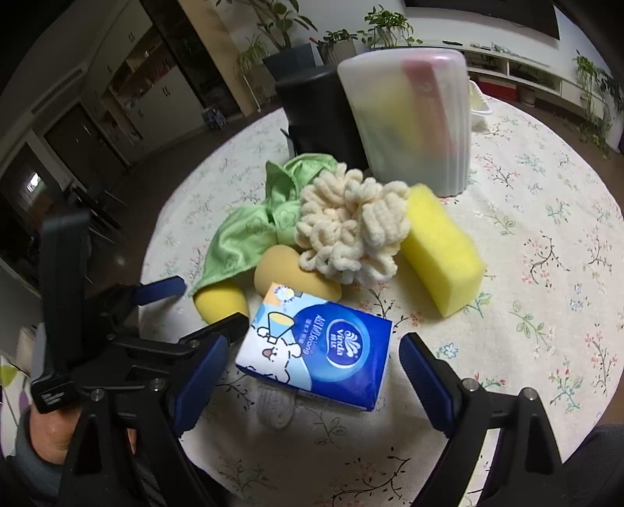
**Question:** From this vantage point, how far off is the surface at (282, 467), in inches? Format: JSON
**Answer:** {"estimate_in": 4.4}

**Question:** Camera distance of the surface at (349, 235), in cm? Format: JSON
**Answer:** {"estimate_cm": 12.3}

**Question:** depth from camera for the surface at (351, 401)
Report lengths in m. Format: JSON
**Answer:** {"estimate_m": 0.101}

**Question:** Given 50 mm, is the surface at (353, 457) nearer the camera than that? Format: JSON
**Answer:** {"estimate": false}

